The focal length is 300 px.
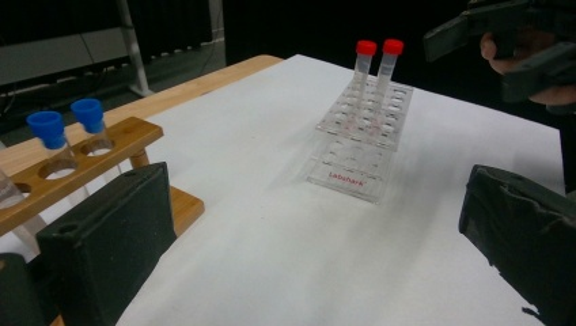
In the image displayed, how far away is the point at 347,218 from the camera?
0.960ft

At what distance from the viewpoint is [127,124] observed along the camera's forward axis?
0.244 m

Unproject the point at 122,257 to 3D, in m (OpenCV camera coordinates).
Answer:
(-0.039, 0.022, 0.069)

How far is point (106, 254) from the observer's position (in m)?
0.063

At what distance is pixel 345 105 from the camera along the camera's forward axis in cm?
33.7

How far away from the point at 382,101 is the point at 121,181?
1.059 feet

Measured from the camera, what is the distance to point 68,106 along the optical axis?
1.609 metres

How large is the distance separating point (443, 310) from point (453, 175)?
0.598 feet

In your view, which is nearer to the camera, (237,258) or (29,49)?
(237,258)

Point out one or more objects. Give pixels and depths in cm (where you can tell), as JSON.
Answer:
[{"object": "clear rack", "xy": [360, 139]}, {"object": "wooden rack", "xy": [88, 170], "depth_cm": 19.8}]

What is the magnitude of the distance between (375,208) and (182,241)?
0.190 meters

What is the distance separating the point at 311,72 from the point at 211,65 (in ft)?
5.976

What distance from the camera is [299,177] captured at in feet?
1.105

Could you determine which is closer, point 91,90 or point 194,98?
point 194,98

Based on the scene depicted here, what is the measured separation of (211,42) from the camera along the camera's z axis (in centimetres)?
258.2

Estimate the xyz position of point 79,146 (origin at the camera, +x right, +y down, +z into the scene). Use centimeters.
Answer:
(-15.4, -1.3, 21.7)

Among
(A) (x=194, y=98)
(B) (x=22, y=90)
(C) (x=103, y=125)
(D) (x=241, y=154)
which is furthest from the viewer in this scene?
(B) (x=22, y=90)

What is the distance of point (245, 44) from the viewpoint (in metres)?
1.488
